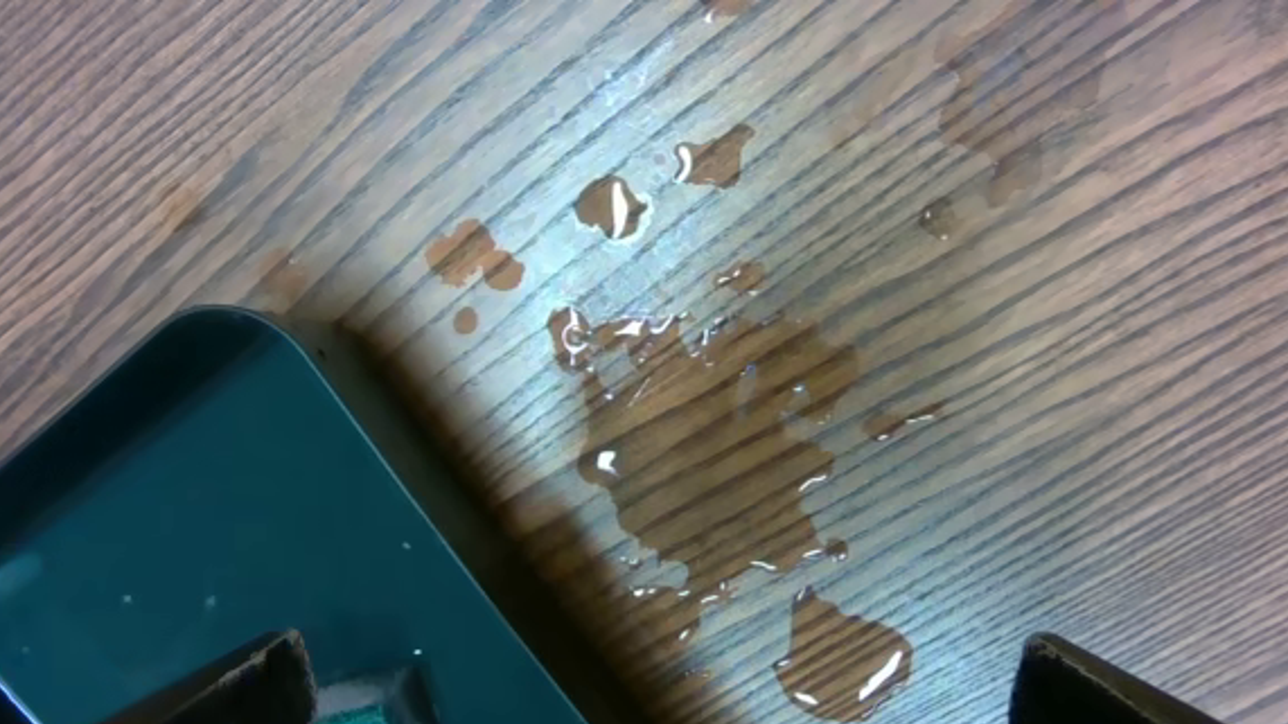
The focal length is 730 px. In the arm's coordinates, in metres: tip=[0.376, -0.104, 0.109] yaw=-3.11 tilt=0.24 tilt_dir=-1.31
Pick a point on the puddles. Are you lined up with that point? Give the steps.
Puddles: pixel (711, 454)
Spot straight below the gripper: (682, 449)
Gap right in the image ~ 0.008 m
Gap up in the image ~ -0.002 m
Image right, in the arm's axes = (cos(yaw), sin(yaw)) = (cos(-3.11), sin(-3.11)) = (-1.000, -0.032)
Image up, in the arm's axes = (-sin(yaw), cos(yaw)) = (0.032, -1.000)
Move = gap right * image right + gap up * image up = 0.008 * (-1.000, -0.032) + (-0.002) * (0.032, -1.000) = (-0.008, 0.002) m
Goal = tip + move = (0.376, -0.104) + (-0.008, 0.002) = (0.368, -0.102) m
Distance to move = sqrt((-0.008)**2 + 0.002**2) = 0.008 m
Lined up (within 0.02 m)? 0.008 < 0.02, so yes
